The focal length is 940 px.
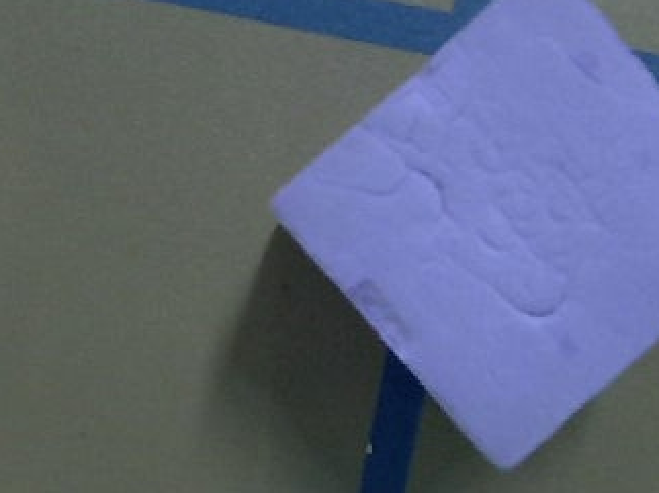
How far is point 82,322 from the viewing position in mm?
207

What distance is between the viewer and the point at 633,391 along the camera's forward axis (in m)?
0.209

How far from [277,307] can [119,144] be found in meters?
0.049

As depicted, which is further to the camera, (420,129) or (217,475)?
(217,475)

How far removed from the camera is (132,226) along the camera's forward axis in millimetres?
207

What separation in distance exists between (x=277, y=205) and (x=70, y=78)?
0.081m

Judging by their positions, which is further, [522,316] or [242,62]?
[242,62]

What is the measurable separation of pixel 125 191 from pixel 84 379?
0.042 metres

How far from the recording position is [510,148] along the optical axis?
0.151m

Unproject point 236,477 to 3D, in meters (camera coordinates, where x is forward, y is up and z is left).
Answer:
(0.207, -0.051, 0.020)

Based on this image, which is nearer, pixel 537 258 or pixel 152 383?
pixel 537 258

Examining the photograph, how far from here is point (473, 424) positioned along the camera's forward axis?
0.149 metres

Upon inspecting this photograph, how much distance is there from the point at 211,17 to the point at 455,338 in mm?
99

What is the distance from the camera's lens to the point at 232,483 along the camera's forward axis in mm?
207

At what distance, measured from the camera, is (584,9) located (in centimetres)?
15.2

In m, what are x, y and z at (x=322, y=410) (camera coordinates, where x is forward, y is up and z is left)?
(0.207, -0.036, 0.002)

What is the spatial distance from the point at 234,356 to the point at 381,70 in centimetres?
7.1

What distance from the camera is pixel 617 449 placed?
8.23 inches

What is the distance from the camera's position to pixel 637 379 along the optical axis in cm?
20.9

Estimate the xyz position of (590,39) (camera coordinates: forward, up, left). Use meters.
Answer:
(0.152, 0.033, -0.042)

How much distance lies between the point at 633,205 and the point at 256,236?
0.284ft
